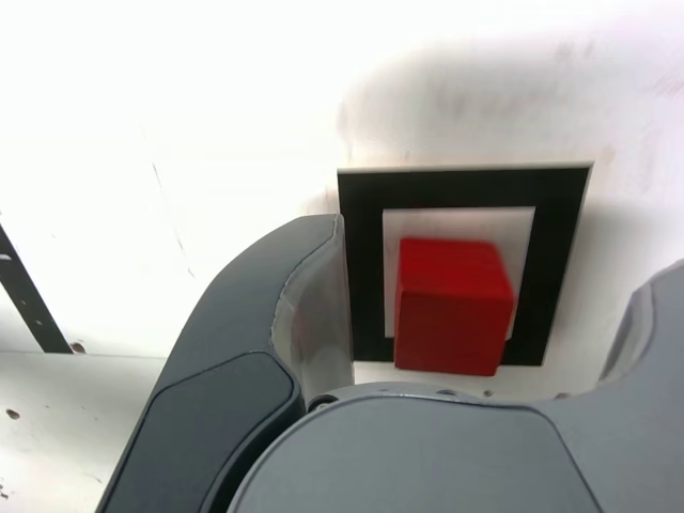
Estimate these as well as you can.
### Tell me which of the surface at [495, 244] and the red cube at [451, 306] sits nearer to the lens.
Pretty sure it's the red cube at [451, 306].

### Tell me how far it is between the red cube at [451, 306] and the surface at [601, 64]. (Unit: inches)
Roughly 3.8 inches.

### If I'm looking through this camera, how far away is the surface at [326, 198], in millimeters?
About 176 millimeters from the camera.

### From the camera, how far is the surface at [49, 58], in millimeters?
160 millimeters from the camera.

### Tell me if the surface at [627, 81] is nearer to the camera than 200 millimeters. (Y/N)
Y.

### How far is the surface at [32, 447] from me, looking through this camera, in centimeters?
Around 31.1 centimeters.

